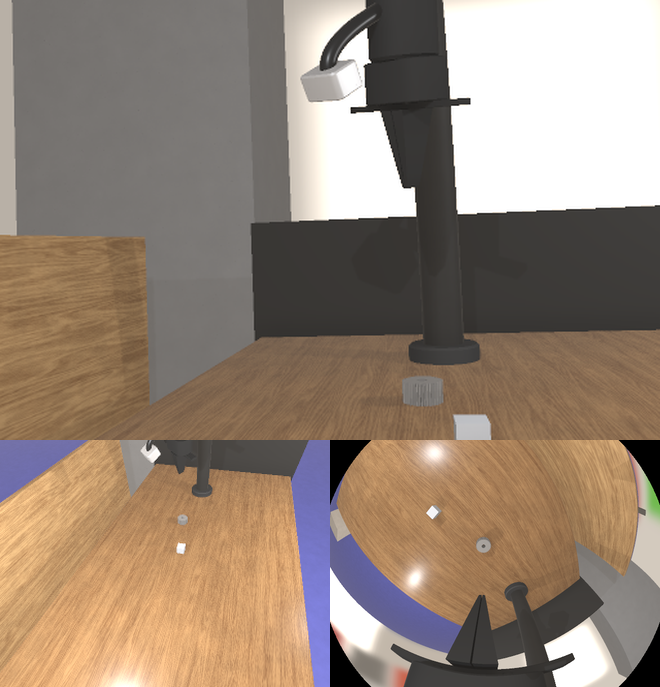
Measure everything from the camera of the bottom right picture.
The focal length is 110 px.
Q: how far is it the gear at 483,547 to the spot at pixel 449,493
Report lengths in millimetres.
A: 164 mm.
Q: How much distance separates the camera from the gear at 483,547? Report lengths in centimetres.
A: 27.7 cm.
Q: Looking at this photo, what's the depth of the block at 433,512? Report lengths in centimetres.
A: 20.2 cm.
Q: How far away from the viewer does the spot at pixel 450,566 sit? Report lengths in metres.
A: 0.312 m.
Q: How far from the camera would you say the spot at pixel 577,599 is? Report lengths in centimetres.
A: 39.5 cm.
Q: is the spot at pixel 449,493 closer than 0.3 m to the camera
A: Yep.
